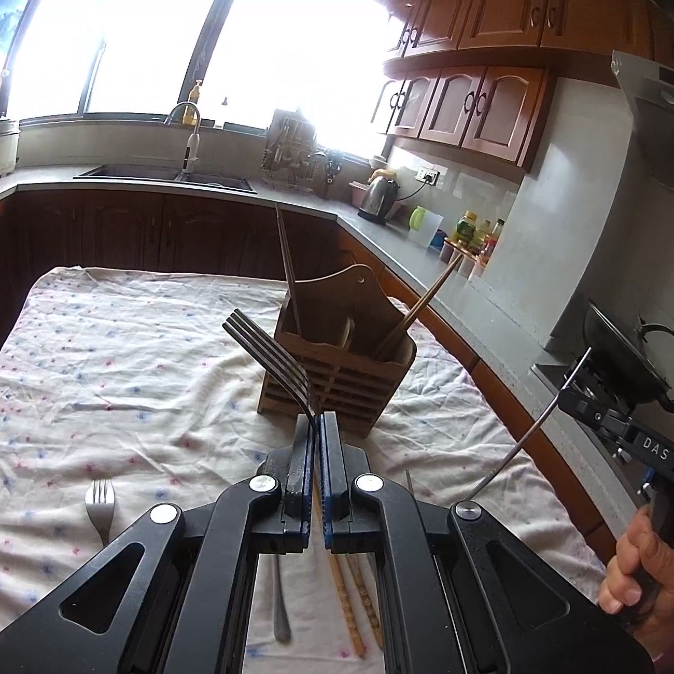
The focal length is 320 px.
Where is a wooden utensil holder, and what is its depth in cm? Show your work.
Pixel: (349, 382)
Endpoints: (308, 280), (387, 403)
Size in pixels = sqrt((387 - 308)^2 + (403 - 280)^2) = 146 px
Real size ≈ 16.4 cm
Distance from the camera = focal length * real size / size in pixels = 320 * 16.4 / 146 = 35.9 cm
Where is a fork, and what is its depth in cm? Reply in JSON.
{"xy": [99, 494], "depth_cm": 21.3}
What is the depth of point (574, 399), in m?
0.172
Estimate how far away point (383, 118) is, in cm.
143.2
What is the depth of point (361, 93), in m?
1.571
